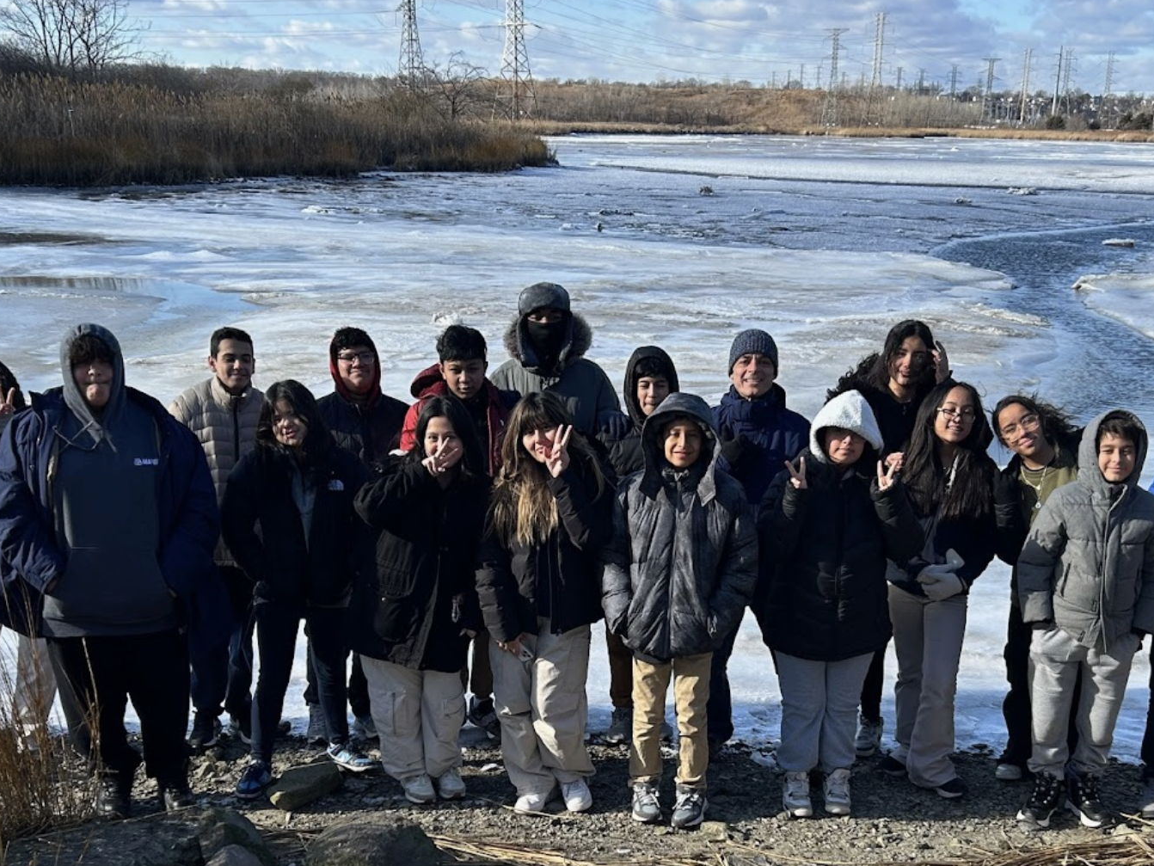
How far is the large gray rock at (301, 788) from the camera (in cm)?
435.9
